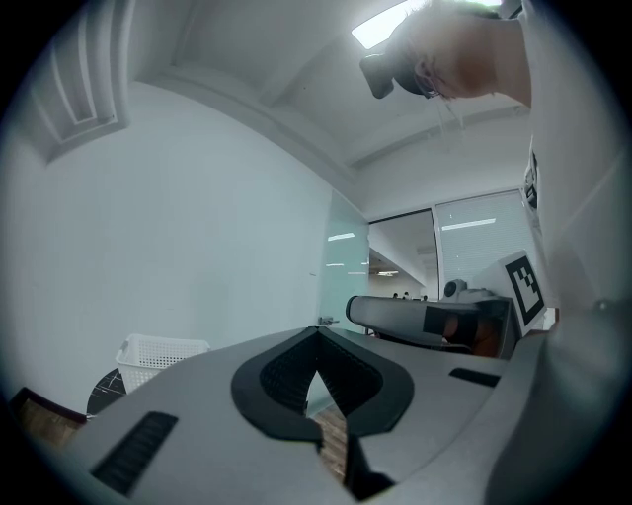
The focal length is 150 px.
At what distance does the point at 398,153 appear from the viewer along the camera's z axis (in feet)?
6.615

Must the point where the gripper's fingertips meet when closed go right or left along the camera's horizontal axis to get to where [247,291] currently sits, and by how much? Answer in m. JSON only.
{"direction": "left", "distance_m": 0.487}

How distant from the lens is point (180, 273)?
68.5cm

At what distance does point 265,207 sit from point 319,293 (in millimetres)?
906

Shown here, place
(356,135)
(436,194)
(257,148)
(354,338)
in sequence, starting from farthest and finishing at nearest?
(356,135) → (436,194) → (257,148) → (354,338)

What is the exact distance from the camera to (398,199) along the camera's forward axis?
1.896 m

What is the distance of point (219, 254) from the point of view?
0.865m

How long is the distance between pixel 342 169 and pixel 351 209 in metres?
0.924

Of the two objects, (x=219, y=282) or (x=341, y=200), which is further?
(x=341, y=200)

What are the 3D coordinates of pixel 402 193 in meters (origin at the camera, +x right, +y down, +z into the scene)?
(1.217, -0.831, 1.864)

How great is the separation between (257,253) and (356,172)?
8.136ft

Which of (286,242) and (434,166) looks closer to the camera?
(286,242)

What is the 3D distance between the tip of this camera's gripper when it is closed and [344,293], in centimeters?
155.3

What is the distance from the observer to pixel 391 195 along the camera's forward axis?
1.986 metres

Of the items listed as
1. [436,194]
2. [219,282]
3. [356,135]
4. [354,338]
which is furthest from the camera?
[356,135]

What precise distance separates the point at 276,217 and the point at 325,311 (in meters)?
0.975

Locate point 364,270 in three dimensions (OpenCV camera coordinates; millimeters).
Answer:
(639, 248, 1910)

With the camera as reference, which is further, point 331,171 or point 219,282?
point 331,171

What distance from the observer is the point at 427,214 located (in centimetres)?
181.6

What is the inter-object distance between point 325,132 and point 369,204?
1.382 m

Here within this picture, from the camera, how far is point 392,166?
2066 mm

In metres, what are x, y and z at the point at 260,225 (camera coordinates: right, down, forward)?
(-0.433, -0.206, 1.093)

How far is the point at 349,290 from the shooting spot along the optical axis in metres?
1.642

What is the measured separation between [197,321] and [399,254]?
3.875 meters

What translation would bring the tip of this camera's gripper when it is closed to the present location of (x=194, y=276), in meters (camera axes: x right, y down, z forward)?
(-0.742, 0.094, 0.629)

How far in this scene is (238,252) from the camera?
95.4 centimetres

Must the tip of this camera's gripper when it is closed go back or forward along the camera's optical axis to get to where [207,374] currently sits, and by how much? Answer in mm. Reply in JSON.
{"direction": "back", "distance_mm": 63}
